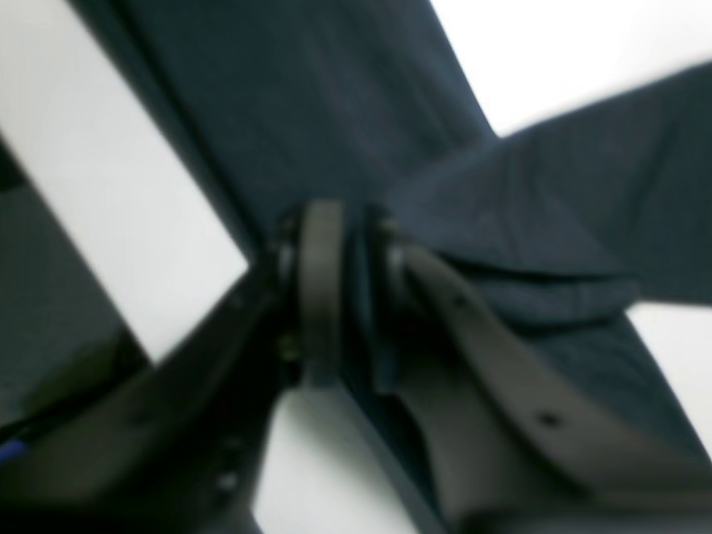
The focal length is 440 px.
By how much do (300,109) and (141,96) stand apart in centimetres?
5.6

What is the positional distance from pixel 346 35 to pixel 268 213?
0.075 meters

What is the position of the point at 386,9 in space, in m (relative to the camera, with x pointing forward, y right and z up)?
(0.172, 0.012, 0.100)

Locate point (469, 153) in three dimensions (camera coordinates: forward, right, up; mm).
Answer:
(176, 45, 45)

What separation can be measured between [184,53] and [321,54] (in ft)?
0.162

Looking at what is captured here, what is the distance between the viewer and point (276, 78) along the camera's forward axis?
0.535 feet

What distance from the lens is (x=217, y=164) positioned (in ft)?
0.520

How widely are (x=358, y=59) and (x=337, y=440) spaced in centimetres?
14.9

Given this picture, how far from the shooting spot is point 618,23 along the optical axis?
0.193m

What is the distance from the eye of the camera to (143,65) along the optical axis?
15.3 centimetres

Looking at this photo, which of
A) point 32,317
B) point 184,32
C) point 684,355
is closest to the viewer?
point 184,32

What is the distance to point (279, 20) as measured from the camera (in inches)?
6.41

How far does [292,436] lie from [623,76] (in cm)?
20.8

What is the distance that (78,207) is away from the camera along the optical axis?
157mm

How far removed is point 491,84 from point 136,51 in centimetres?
13.6

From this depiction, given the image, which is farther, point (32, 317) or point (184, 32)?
point (32, 317)

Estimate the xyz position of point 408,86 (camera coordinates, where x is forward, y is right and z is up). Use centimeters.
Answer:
(17.4, 2.1, 7.1)

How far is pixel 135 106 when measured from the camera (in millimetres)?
157

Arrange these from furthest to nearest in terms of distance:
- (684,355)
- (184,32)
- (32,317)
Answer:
(32,317), (684,355), (184,32)

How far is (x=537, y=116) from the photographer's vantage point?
0.187 metres

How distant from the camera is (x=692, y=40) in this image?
199mm

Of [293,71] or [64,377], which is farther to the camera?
[64,377]
